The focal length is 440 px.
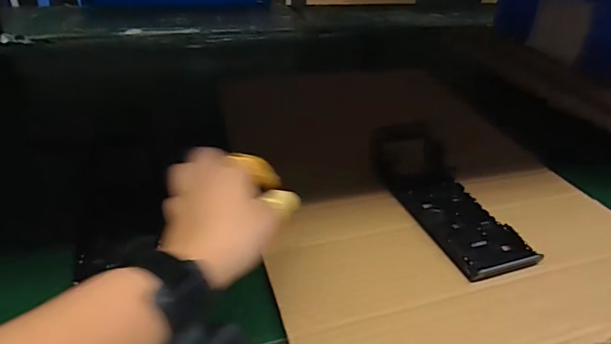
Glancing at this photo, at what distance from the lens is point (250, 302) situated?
365 millimetres

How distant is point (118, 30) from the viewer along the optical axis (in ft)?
3.220

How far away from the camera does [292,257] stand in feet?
1.337

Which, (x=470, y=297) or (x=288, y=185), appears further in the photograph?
(x=288, y=185)

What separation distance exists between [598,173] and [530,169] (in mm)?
84

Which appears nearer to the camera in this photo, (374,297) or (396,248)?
(374,297)

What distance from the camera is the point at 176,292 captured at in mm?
237

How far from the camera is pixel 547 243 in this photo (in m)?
0.424

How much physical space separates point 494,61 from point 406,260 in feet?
1.571

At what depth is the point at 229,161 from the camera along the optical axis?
33.1 cm

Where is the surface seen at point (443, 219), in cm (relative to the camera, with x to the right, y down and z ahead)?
(13.9, 4.8, 44.3)

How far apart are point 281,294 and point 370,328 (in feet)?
0.248

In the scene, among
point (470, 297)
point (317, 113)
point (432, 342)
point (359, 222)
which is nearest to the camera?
point (432, 342)

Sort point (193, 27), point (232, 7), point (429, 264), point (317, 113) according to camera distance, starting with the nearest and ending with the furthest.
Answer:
point (429, 264) → point (317, 113) → point (193, 27) → point (232, 7)

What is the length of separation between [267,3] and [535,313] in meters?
1.478

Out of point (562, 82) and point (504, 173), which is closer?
point (504, 173)

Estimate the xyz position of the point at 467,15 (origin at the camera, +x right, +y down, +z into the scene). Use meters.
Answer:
(0.473, -0.455, 1.267)

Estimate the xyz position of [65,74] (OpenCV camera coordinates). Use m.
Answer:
(-0.492, -0.200, 0.934)

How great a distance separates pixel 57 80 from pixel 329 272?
80.1cm

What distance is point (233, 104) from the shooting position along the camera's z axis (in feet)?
2.063

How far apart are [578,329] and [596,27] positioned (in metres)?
0.535

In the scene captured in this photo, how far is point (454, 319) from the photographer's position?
0.349m

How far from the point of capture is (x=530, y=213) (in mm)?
463
